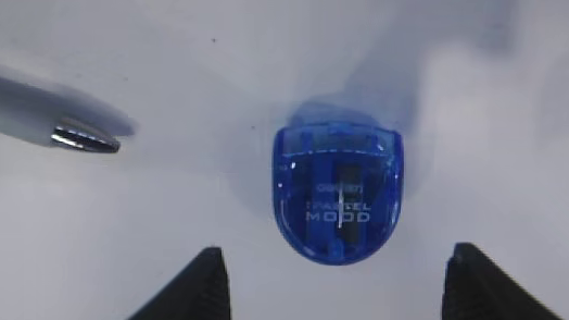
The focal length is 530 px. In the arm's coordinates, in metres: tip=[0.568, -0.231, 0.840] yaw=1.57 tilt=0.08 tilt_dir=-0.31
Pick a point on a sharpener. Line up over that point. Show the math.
Sharpener: at (340, 194)
Where the gripper would land: (334, 197)
Error right in the picture ≈ 0.002 m
Error up in the picture ≈ 0.001 m
Picture right, in the arm's axes = (cos(yaw), sin(yaw)) = (cos(1.57), sin(1.57)) = (0.001, 1.000)
Picture up, in the arm's axes = (-sin(yaw), cos(yaw)) = (-1.000, 0.001)
Move = error right × picture right + error up × picture up = 0.002 × (0.001, 1.000) + 0.001 × (-1.000, 0.001) = (-0.001, 0.002) m
Goal = tip + move = (0.568, -0.231) + (-0.001, 0.002) = (0.567, -0.229) m
Length of the move = √((-0.001)² + 0.002²) = 0.002 m
Lined up before the move (within 0.02 m)? 0.002 < 0.02, so yes
